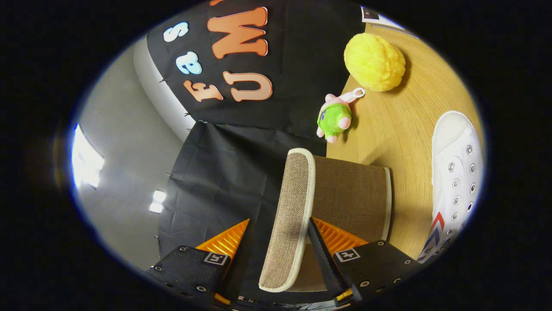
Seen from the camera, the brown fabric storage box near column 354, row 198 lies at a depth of 0.166 m.
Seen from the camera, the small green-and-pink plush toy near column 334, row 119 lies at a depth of 0.392 m.
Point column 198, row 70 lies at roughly 0.632 m from the camera.
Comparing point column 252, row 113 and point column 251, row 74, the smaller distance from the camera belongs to point column 251, row 74.
